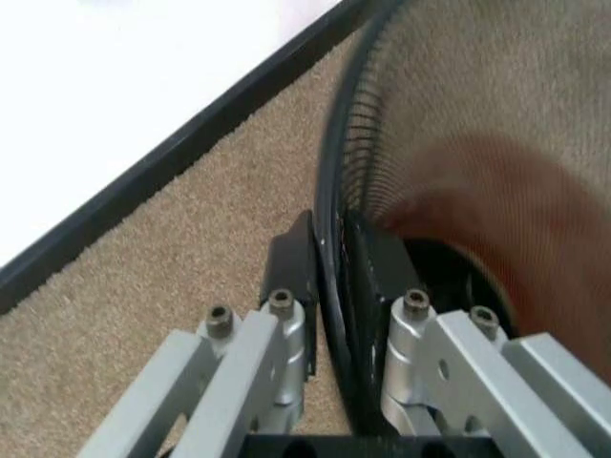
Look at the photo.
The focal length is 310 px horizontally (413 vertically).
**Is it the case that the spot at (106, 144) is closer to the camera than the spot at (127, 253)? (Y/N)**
Y

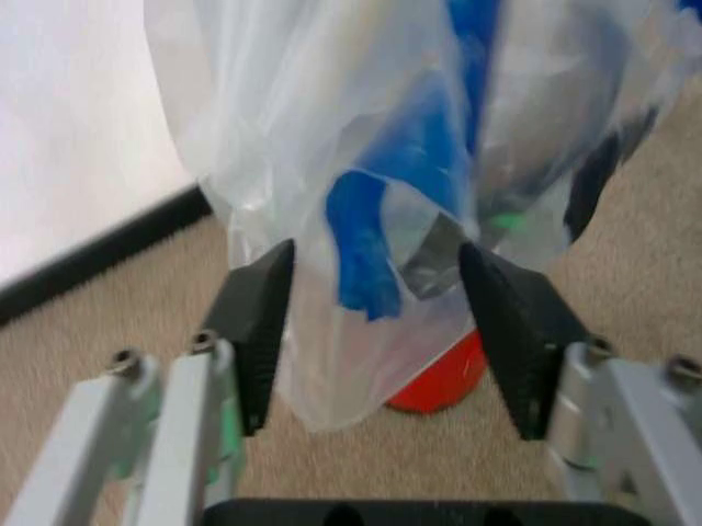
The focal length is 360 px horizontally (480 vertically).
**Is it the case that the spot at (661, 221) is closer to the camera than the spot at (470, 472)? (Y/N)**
N

